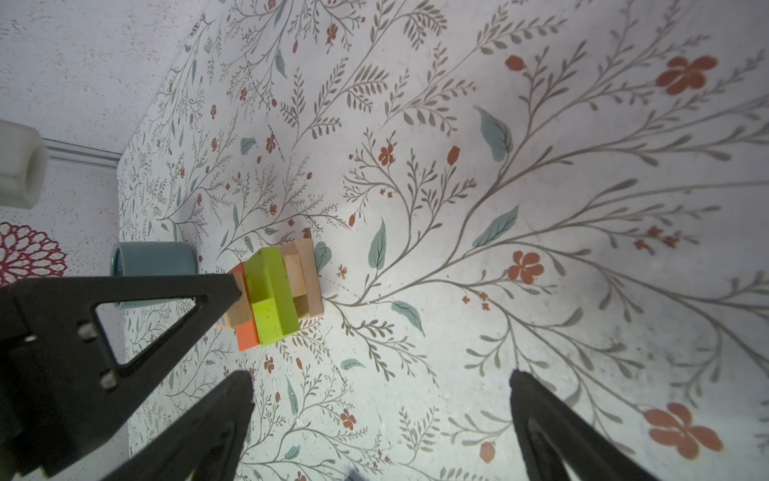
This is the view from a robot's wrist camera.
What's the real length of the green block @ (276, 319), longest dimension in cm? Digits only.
6.0

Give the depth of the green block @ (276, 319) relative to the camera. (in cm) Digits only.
18.0

